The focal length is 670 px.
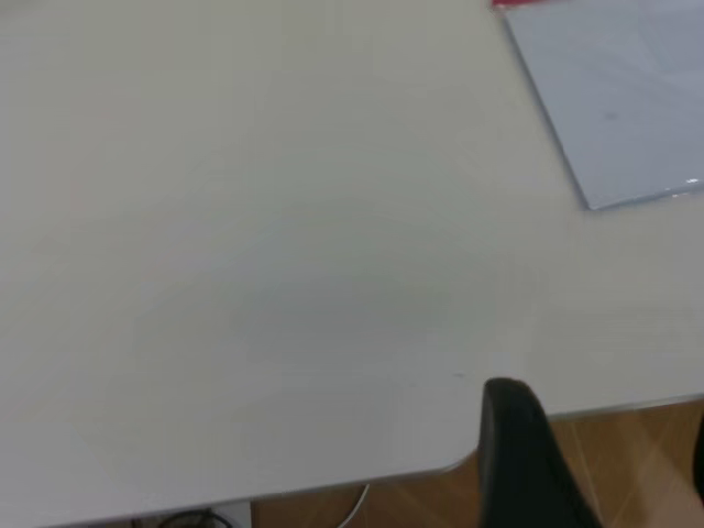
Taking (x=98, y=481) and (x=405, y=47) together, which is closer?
(x=98, y=481)

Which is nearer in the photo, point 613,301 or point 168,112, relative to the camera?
point 613,301

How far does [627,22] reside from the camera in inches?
24.26

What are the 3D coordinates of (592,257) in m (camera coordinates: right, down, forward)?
(0.173, -0.010, 0.503)

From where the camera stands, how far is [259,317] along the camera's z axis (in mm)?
489

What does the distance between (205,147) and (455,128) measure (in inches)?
8.22

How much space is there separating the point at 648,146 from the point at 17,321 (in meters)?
0.506

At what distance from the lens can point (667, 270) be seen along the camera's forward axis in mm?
496

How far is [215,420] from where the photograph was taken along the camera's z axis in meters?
0.455

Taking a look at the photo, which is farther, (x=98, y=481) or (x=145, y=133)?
(x=145, y=133)

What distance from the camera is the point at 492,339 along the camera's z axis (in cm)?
47.4

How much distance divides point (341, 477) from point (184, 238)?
0.720 ft

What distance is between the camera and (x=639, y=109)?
0.569 meters

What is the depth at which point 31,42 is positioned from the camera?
2.022 ft

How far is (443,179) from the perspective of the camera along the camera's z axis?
538mm

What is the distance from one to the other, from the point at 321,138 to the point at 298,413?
23.3 cm

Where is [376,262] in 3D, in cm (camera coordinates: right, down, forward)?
(1.3, -0.7, 50.6)

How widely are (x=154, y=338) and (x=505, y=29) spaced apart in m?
0.409

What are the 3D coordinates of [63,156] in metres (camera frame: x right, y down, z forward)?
(-0.243, -0.095, 0.559)

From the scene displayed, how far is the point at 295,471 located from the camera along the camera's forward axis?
1.438 ft

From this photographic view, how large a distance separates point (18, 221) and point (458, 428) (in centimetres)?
37.2
